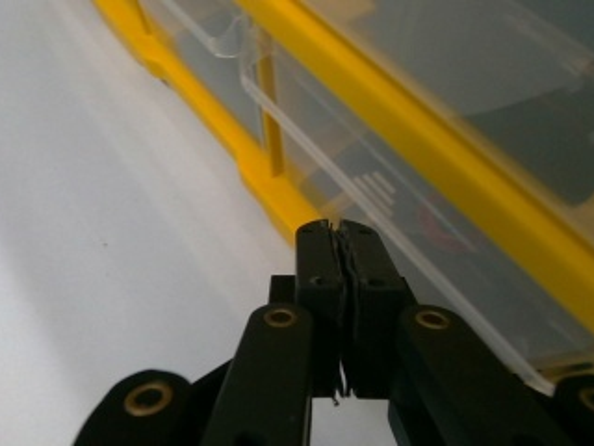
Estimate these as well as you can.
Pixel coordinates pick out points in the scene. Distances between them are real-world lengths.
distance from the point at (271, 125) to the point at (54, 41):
204 millimeters
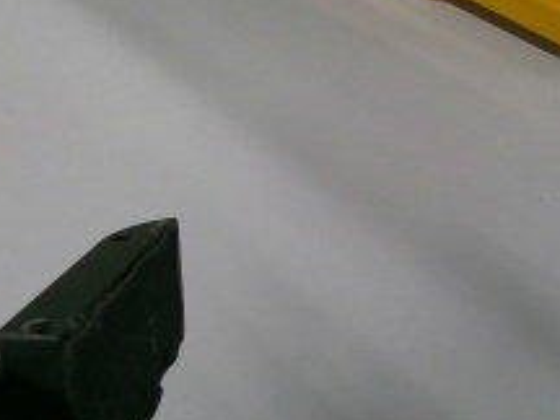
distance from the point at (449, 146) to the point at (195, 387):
119 millimeters
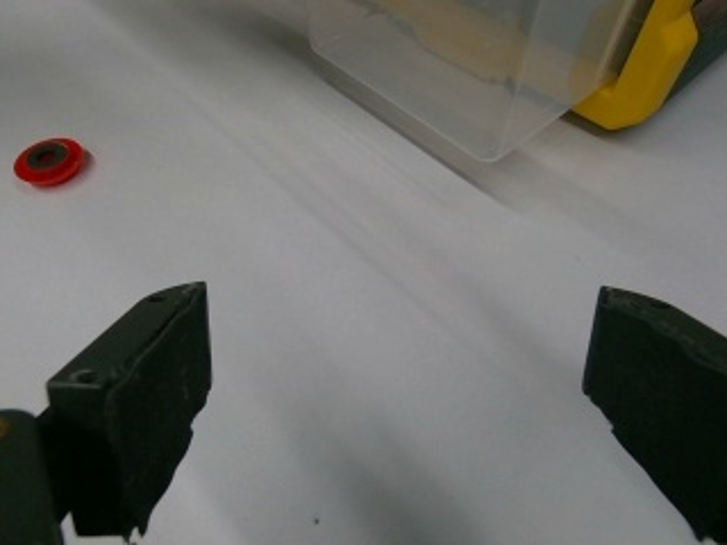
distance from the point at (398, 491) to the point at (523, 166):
150 millimeters
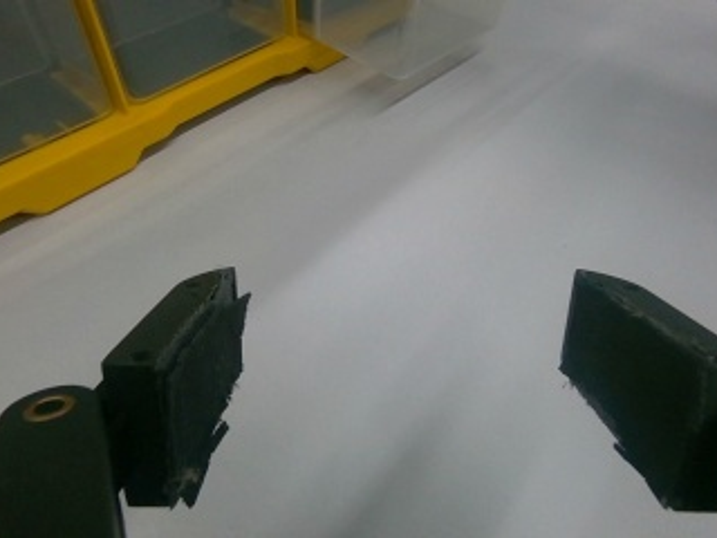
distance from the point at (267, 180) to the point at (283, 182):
9 millimeters
